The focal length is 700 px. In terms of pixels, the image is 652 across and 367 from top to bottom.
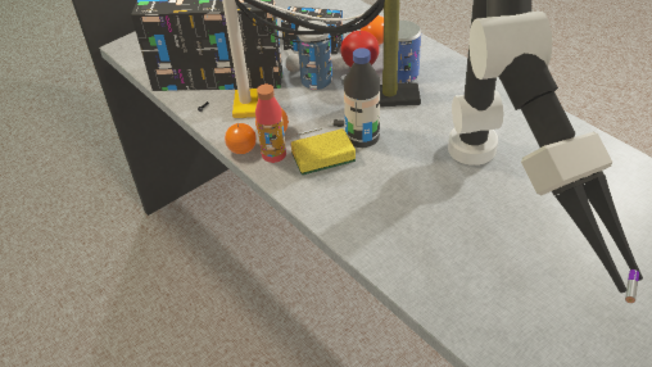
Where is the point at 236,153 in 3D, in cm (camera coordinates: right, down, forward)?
(-17.3, -5.8, 135.8)

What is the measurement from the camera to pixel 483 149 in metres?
1.298

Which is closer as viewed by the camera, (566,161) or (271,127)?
(566,161)

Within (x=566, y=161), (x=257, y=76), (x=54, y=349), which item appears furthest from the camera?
(x=54, y=349)

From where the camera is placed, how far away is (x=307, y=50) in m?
1.441

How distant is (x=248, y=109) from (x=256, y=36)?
147 mm

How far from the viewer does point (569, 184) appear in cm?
77.3

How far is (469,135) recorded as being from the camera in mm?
1294

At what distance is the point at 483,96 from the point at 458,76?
0.971ft

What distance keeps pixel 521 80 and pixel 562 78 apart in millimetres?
1812

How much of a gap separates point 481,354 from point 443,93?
63.0 centimetres

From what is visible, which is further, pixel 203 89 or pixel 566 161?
pixel 203 89

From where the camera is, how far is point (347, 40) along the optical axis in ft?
4.973

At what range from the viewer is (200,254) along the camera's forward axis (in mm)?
1992

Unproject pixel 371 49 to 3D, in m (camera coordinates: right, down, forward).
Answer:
(0.095, -0.282, 1.507)

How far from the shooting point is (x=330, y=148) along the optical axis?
1.330 metres

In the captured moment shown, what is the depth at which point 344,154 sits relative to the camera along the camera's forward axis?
1321 mm

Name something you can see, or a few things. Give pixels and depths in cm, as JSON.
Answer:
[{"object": "jar", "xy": [315, 59], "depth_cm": 145.3}, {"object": "box", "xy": [202, 44], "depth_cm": 145.1}, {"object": "bottle", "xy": [270, 125], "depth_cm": 128.9}]
